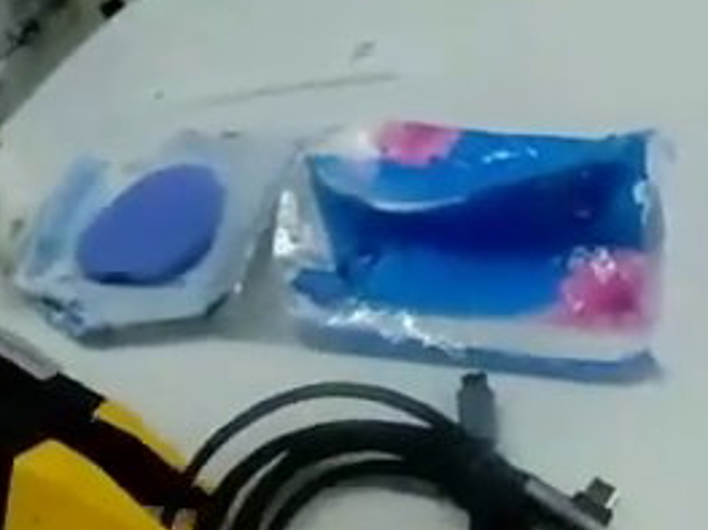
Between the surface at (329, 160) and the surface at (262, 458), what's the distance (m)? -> 0.111 m.
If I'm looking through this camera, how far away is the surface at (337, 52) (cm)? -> 36.9 cm.
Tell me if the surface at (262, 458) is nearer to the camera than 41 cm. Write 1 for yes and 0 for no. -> 1
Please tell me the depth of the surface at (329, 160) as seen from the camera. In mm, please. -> 217 mm.
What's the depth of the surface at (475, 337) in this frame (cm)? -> 17.4 cm.
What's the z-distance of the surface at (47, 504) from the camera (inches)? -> 4.8 in.
